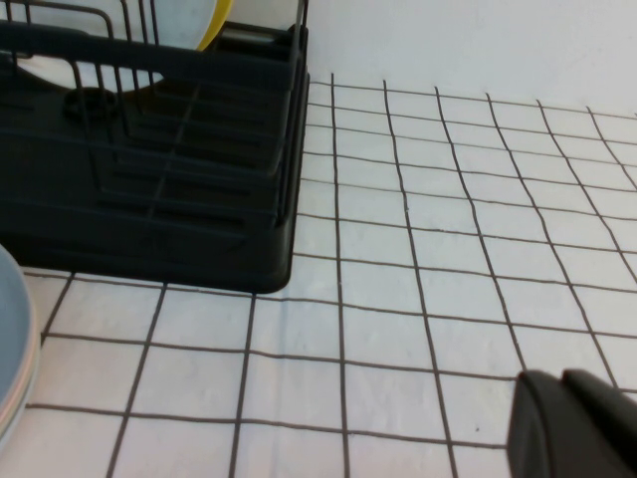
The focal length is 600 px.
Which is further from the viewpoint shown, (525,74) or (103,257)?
(525,74)

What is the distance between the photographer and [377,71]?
60.5cm

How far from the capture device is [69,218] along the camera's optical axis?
0.34 metres

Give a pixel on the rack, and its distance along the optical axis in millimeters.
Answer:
(149, 169), 404 millimeters

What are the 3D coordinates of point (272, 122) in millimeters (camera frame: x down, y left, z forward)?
(-101, 31, 492)

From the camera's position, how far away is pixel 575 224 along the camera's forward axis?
46.5cm

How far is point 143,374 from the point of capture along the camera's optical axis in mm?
309

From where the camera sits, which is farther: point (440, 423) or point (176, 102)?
point (176, 102)

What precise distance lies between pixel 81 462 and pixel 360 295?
0.590 ft

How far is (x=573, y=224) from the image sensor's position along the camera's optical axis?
0.46 metres

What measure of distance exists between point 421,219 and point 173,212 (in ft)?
0.59

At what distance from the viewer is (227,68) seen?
28.3 centimetres

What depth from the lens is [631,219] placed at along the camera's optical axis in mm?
482

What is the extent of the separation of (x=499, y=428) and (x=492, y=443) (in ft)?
0.04

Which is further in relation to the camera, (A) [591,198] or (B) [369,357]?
(A) [591,198]

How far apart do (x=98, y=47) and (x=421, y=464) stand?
0.25m

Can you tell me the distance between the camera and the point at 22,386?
0.846 ft

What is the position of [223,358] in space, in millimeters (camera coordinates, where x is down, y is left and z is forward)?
(60, 47, 322)
